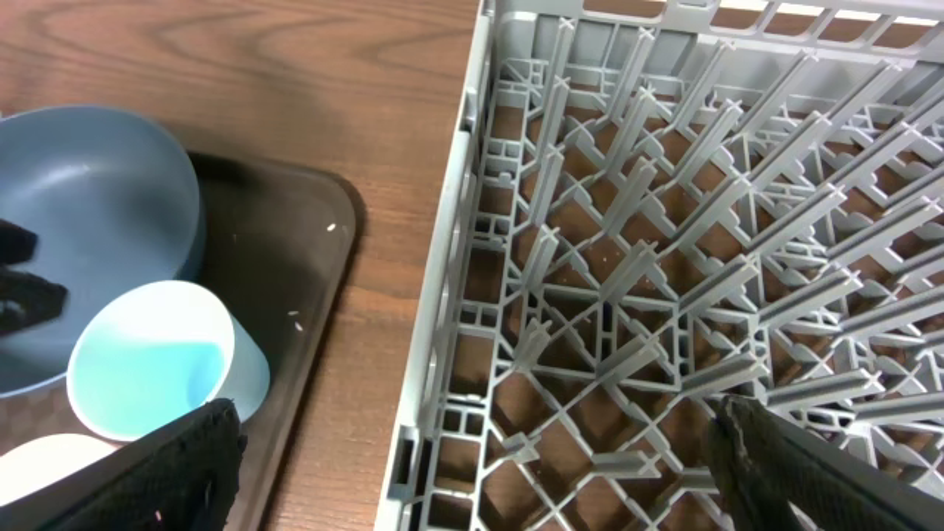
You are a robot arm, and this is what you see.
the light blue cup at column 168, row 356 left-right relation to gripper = left
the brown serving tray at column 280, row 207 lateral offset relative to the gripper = 14.2cm to the left
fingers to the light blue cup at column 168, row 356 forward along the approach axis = 14.8cm
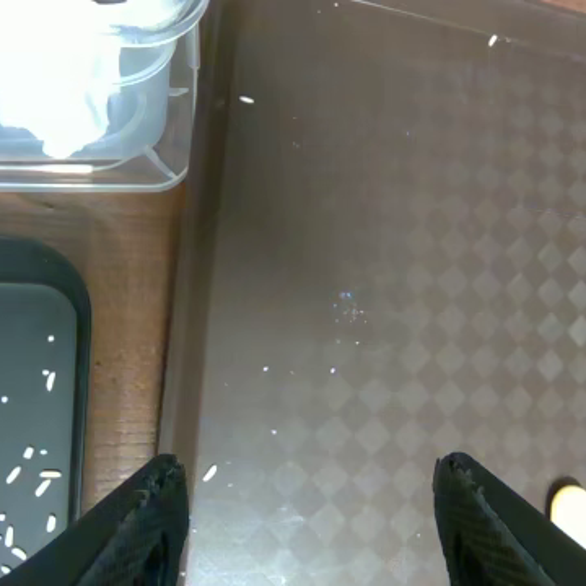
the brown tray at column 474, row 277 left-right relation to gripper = right
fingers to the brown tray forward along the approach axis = 15.6cm
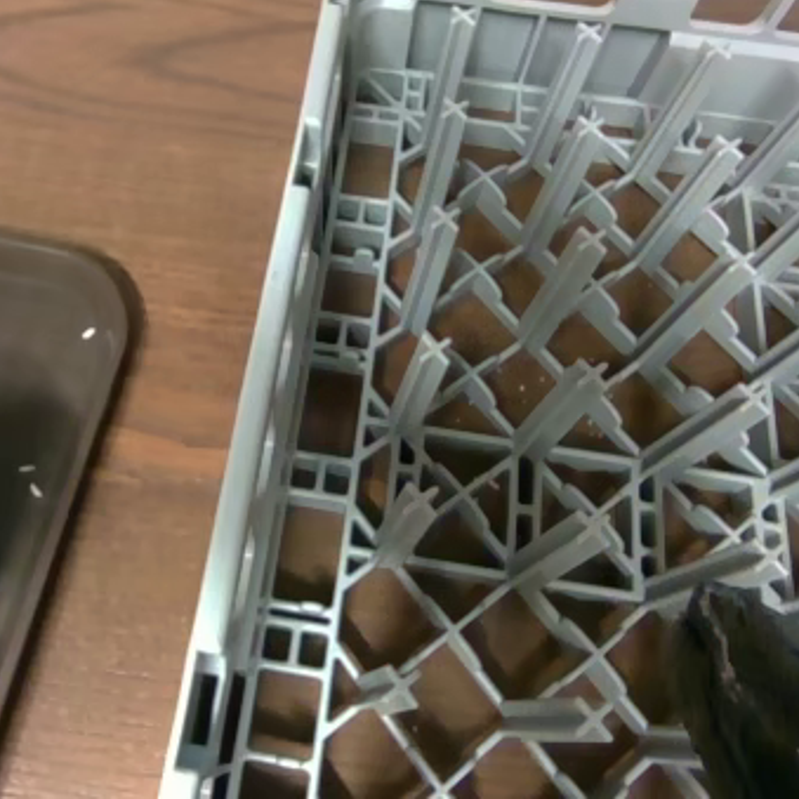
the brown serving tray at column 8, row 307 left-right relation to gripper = left
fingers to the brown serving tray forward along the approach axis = 27.1cm
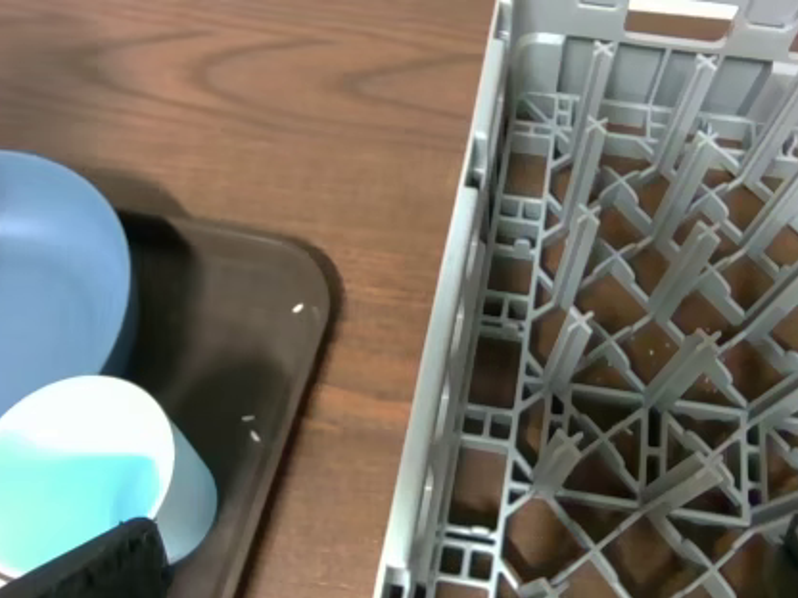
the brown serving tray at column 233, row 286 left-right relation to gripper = left
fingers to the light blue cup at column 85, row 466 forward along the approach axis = 14.9cm
